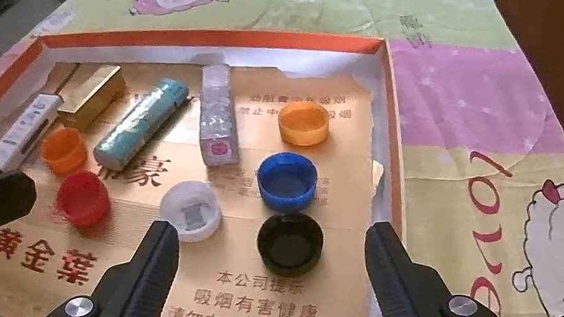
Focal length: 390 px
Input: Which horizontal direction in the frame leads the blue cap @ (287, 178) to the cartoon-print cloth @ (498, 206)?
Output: right
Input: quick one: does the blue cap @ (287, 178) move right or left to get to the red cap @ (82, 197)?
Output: left
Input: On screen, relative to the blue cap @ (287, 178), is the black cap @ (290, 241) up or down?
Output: down
